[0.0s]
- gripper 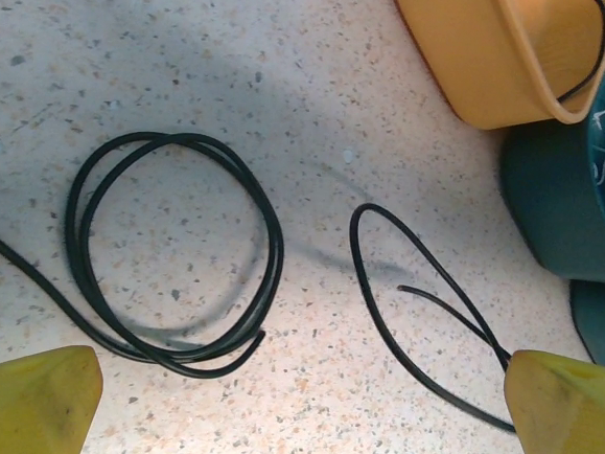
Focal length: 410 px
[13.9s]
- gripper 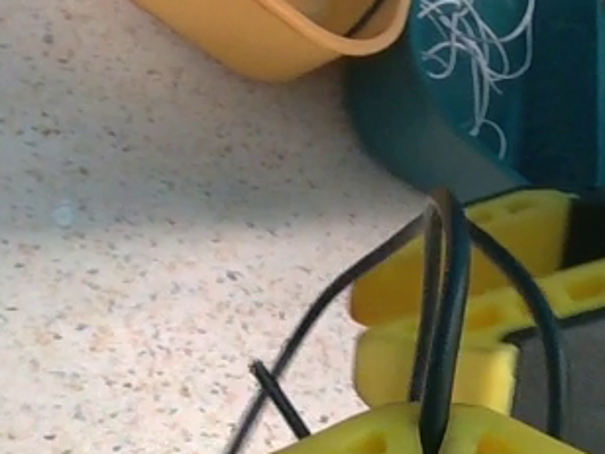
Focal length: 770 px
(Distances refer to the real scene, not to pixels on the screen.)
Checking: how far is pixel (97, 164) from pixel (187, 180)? 3.9 cm
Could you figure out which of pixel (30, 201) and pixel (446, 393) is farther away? The farther one is pixel (30, 201).
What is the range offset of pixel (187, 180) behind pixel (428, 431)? That's about 24.8 cm.
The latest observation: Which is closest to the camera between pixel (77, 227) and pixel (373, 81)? Pixel (77, 227), it seems.
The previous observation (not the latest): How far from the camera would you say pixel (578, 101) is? Depth: 26.7 cm.
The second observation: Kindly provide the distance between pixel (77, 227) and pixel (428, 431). Estimated: 23.4 cm.
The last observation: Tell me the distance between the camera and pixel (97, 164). Somewhere near 30.7 cm.
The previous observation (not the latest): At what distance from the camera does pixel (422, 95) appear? It's about 26.6 cm away.
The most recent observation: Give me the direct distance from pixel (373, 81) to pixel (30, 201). Close to 16.8 cm.
